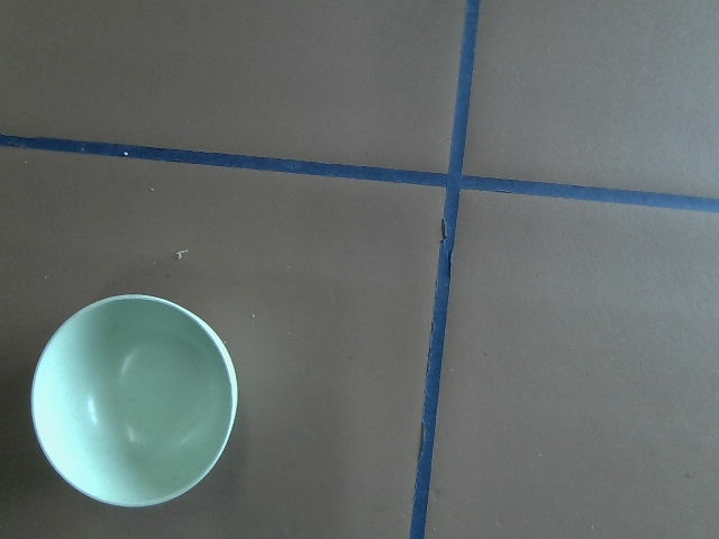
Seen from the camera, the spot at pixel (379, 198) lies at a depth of 0.387 m.
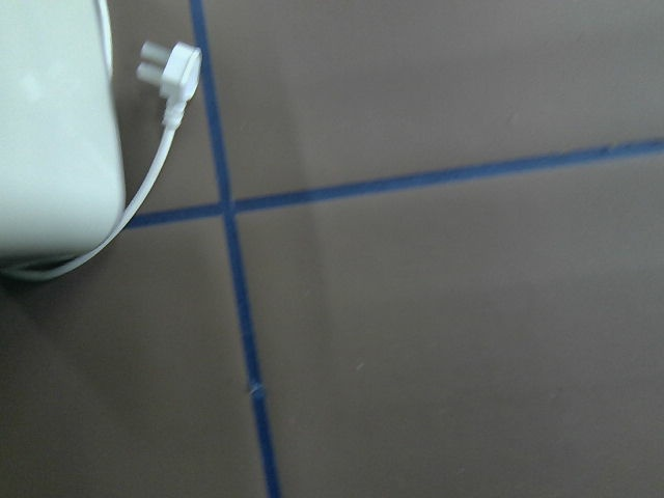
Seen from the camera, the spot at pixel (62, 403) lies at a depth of 0.366 m.
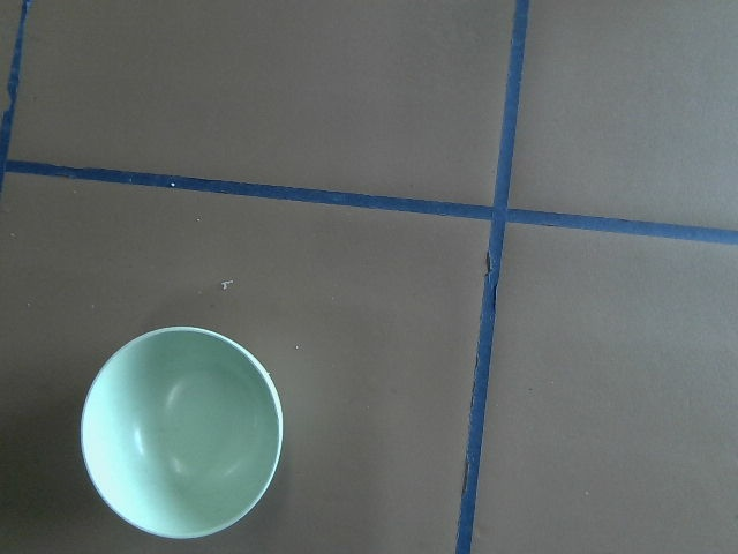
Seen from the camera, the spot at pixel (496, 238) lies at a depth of 0.392 m.
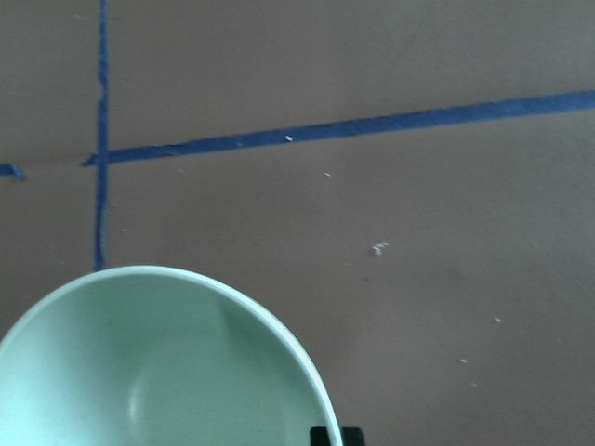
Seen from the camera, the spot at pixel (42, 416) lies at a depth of 0.178 m.
